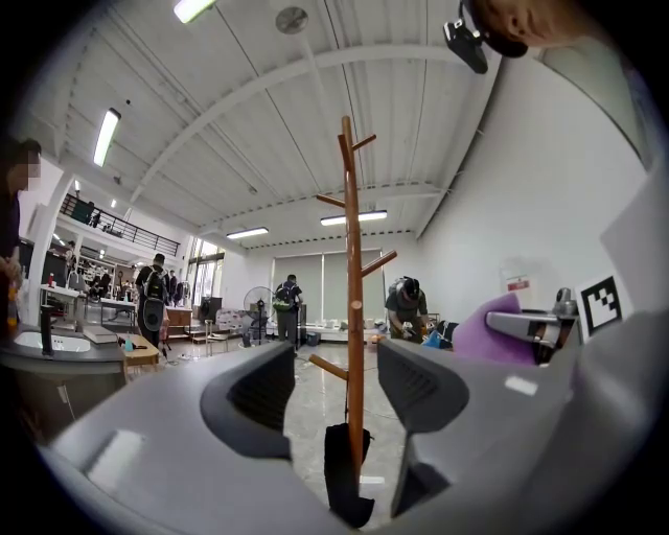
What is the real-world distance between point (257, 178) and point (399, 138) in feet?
6.588

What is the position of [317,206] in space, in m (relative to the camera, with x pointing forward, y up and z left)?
(2.580, 1.018, 0.341)

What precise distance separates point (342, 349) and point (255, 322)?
2191 mm

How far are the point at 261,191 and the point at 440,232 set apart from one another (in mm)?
3300

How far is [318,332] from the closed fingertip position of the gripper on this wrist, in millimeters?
4145

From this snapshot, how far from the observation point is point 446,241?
8.033 feet

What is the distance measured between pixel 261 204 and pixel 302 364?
9.689 feet

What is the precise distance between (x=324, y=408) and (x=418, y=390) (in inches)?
70.12

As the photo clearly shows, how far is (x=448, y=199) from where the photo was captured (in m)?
2.184

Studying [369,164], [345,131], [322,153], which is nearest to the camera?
[345,131]

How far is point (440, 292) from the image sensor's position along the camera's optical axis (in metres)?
2.767

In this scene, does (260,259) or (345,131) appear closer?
(345,131)

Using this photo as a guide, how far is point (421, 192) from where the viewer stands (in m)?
2.156

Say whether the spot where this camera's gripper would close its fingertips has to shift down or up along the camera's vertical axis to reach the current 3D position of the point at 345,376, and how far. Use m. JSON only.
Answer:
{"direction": "down", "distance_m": 0.167}

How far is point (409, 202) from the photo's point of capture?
8.798 feet

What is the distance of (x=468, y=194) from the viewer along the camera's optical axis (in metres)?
1.629

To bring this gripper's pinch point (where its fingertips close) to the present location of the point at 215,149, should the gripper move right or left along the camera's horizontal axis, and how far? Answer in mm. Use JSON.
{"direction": "left", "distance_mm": 1531}

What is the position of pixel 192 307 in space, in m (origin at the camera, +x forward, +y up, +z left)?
(4.067, -1.397, 4.801)

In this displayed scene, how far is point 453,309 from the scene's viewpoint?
2.244m

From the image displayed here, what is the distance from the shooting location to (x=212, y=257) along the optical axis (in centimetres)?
444.2

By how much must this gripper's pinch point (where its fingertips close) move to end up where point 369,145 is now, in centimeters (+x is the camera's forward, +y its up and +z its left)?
(149.8, 150.2, -37.9)

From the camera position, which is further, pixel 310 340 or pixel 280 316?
pixel 310 340

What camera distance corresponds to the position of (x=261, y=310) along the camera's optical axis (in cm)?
340.6

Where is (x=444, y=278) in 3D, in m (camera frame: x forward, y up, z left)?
(2.583, -0.234, -1.986)

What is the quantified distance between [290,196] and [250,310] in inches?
109.00

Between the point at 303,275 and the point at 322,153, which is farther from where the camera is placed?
the point at 303,275

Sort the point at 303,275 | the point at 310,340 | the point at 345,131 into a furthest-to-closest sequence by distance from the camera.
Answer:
1. the point at 303,275
2. the point at 310,340
3. the point at 345,131
